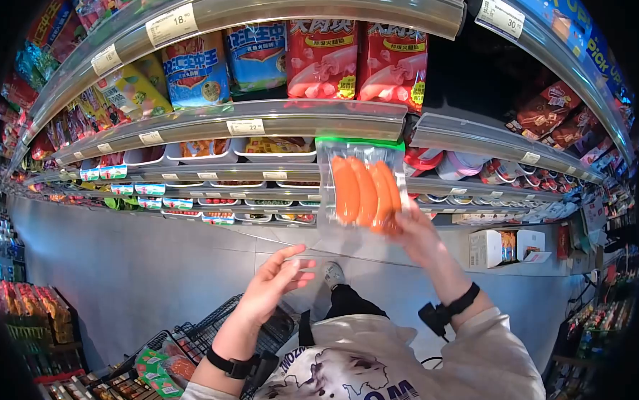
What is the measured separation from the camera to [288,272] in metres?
0.299

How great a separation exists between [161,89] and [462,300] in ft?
2.140

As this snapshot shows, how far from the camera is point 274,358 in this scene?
0.941ft

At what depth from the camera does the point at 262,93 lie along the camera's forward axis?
0.348m

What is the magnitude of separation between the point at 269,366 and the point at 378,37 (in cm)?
51.8

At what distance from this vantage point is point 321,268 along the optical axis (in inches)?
53.26

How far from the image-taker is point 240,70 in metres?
0.302

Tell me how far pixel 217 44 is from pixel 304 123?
203 millimetres

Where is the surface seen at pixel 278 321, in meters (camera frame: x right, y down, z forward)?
(-0.260, 0.769, 1.223)

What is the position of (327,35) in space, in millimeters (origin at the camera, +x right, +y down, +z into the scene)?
(11, -216, 230)

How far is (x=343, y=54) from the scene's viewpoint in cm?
25.3

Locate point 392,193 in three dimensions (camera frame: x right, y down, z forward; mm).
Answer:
(127, -12, 372)

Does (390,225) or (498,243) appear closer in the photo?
(390,225)

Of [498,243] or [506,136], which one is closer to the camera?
[506,136]

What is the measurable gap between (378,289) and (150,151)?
1.257 metres

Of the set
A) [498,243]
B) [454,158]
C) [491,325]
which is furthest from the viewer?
[498,243]

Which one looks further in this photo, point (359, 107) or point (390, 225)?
point (390, 225)

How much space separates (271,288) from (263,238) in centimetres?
117.0

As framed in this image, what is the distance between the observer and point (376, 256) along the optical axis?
1311 millimetres

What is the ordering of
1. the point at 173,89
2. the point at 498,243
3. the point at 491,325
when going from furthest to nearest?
the point at 498,243 → the point at 173,89 → the point at 491,325

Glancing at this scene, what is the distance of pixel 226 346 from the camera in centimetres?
24.5

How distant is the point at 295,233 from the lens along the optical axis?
4.495 feet

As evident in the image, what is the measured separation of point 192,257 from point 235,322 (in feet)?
5.072
